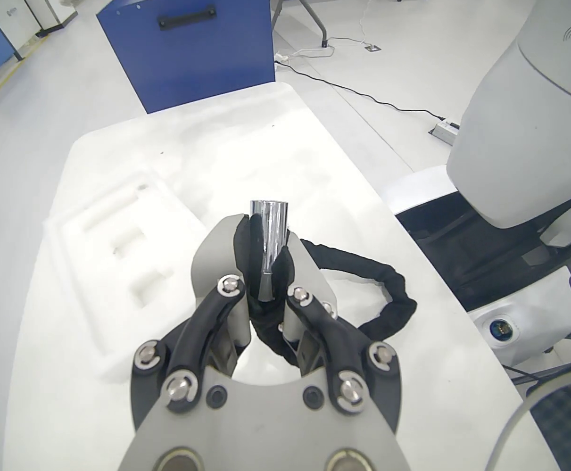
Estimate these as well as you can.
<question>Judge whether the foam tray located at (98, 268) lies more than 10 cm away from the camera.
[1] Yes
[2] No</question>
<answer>1</answer>
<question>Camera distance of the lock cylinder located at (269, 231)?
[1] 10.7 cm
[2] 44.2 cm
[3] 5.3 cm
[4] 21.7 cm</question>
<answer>1</answer>
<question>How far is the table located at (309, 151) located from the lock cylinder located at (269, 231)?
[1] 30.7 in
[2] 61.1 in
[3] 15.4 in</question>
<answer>3</answer>
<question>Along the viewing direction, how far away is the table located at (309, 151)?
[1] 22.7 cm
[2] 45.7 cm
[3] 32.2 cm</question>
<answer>2</answer>
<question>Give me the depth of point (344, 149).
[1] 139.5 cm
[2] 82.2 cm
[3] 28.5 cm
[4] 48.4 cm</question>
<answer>1</answer>
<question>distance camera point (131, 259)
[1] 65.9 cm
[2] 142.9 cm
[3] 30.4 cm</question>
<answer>3</answer>
